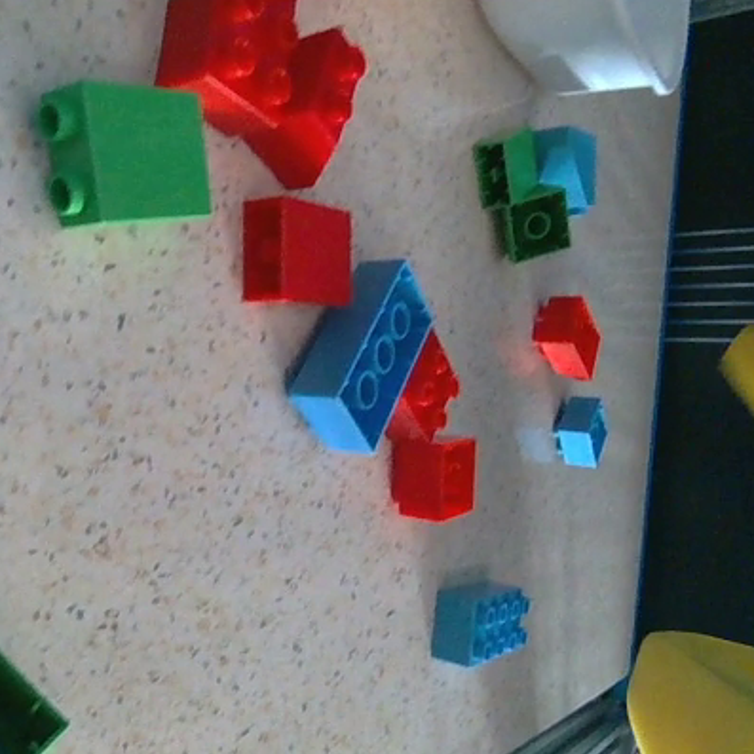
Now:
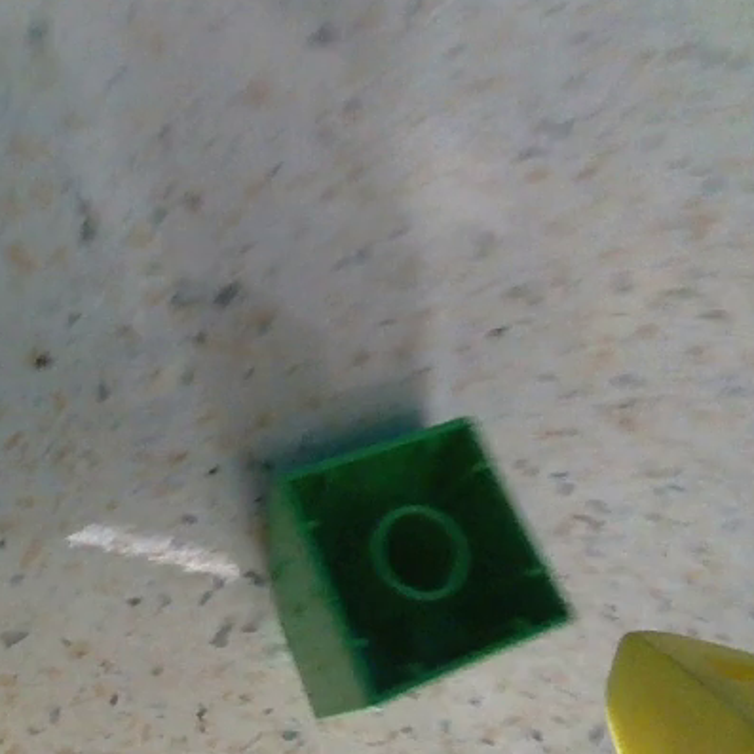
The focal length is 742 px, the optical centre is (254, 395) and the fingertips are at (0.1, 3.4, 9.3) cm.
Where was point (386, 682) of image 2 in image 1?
out of view
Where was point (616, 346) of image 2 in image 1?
[75, 509]
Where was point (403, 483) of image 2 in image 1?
out of view
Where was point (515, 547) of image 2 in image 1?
[21, 694]
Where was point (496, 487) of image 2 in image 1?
[0, 656]
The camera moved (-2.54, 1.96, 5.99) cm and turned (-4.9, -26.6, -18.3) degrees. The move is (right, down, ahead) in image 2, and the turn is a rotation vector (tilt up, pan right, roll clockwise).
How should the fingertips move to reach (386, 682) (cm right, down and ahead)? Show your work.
Same point in image 1: out of view, so can't triangulate
Depth by eye ~ 9.4 cm
Right of the camera = (x - centre x) * depth / focal length = (386 - 254) * 9.4 / 742 = 1.7 cm
Down from the camera = (y - centre y) * depth / focal length = (682 - 395) * 9.4 / 742 = 3.6 cm
Offset = (right, down, depth) - fingertips = (1.7, 3.6, 9.4) - (0.1, 3.4, 9.3) = (1.6, 0.2, 0.1) cm
Between the fingers? yes
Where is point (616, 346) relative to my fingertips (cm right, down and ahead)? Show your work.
Same point in image 1: (75, 509)
Lens distortion: small
Without the rotation = (75, 509) rotated by (4.9, 26.6, 18.3) degrees = (404, 438)
Shift in x = 404 - 616 = -212 px
Pixels from centre = 404 - 254 = 150 px
Depth = (focal length * move right - pixels from centre * move ahead) / shift = (742 * (-2.54) - 150 * 5.99) / (-212) = (-1884.68 - 898.5) / (-212) = -2783.18 / (-212) = 13.1 cm
Right of the camera = (x - centre x) * depth / focal length = (616 - 254) * 13.1 / 742 = 6.4 cm
Down from the camera = (y - centre y) * depth / focal length = (346 - 395) * 13.1 / 742 = -0.9 cm
Offset = (right, down, depth) - fingertips = (6.4, -0.9, 13.1) - (0.1, 3.4, 9.3) = (6.3, -4.3, 3.8) cm
Between the fingers? no
